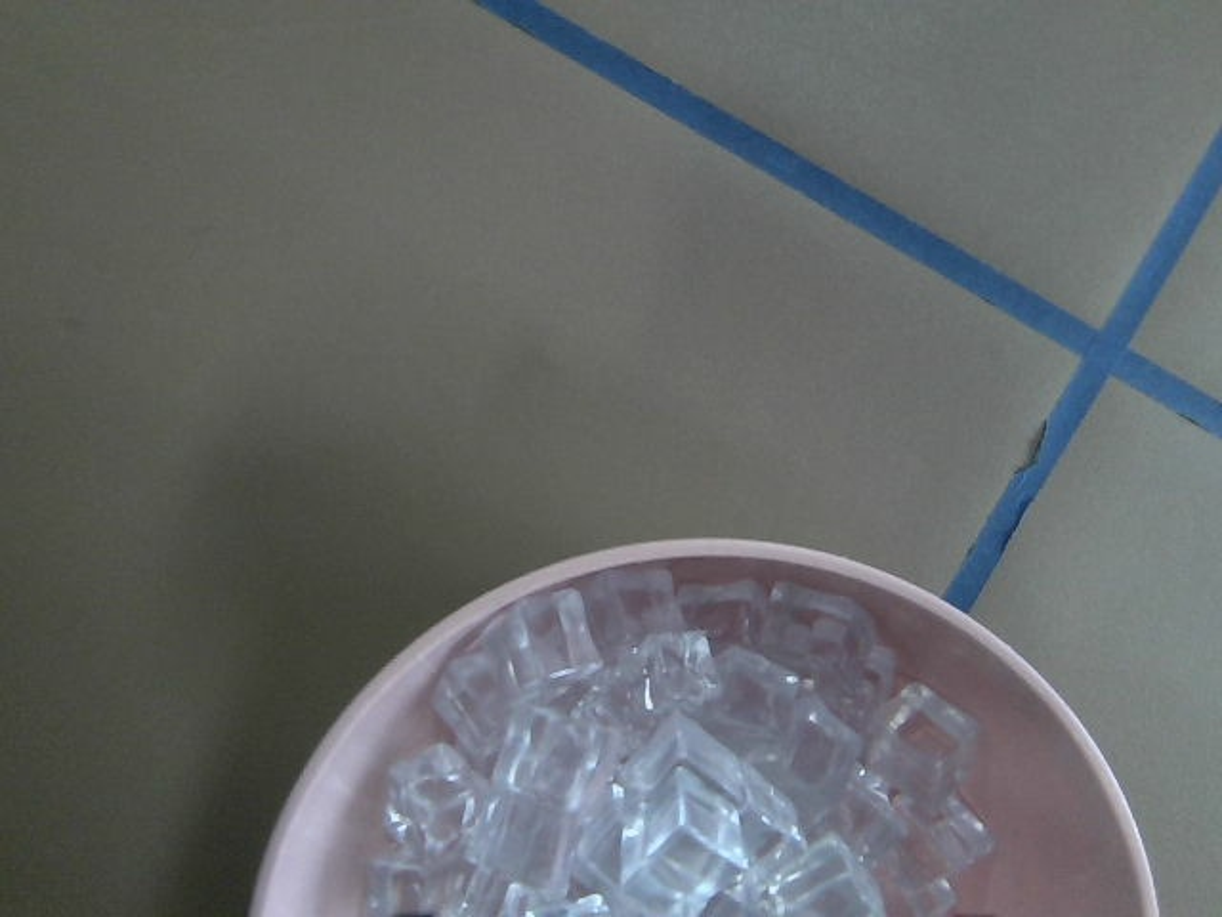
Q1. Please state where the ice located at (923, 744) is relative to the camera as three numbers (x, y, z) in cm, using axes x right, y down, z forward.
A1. [8.6, 8.0, 24.4]

